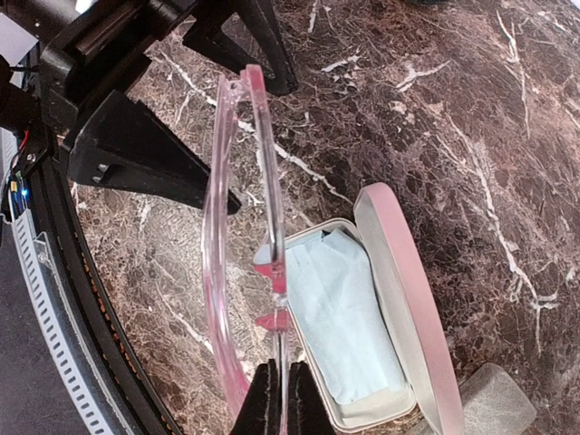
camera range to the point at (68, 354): 26.9 cm
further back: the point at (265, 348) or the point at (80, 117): the point at (265, 348)
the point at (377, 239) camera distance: 17.5 cm
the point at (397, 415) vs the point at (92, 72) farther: the point at (397, 415)
